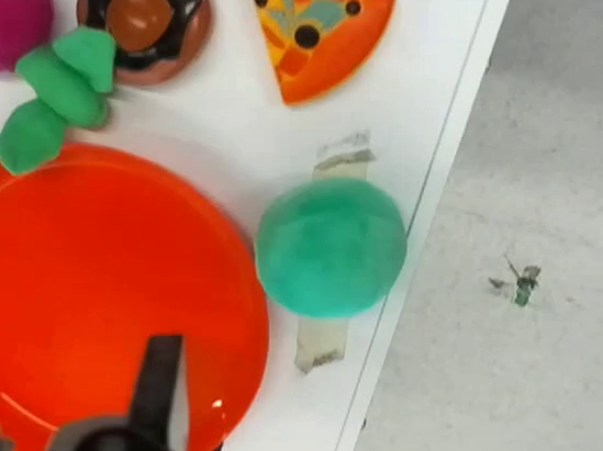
### Trimming the image upward from its lower edge, which of the brown donut or the smooth teal ball is the first to be trimmed off?
The smooth teal ball

### If this image were shown on a transparent display and viewed from its front, is the smooth teal ball to the left or right of the brown donut?
Right

### Which way would you flick the brown donut, left or right from the camera's view, to shrink its gap to the smooth teal ball?
Right

